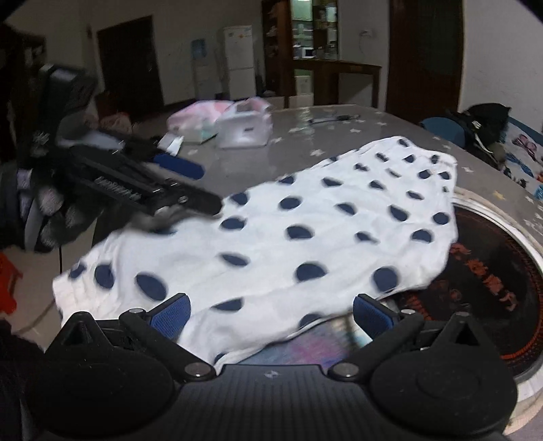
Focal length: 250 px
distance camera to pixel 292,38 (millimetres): 3468
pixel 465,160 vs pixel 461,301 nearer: pixel 461,301
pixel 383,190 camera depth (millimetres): 269
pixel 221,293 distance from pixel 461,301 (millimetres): 194
